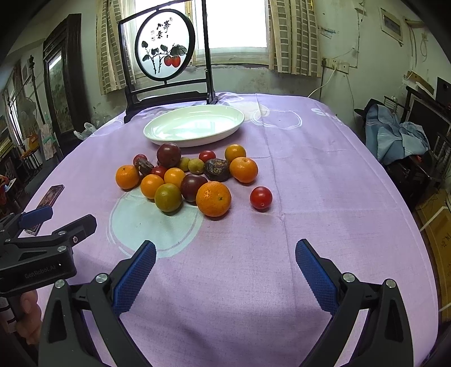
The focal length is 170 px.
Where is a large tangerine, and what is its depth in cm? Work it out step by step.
Pixel: (213, 198)
Opposite edges: (196, 195), (231, 203)
Apparent size = √((231 - 196)² + (203 - 195)²) = 36 px
Real size ≈ 4.5 cm
Depth = focal length × real size / apparent size = 170 × 4.5 / 36 = 21.2 cm
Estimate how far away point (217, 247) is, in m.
0.19
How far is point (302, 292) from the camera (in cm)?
14.4
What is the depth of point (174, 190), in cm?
22.6
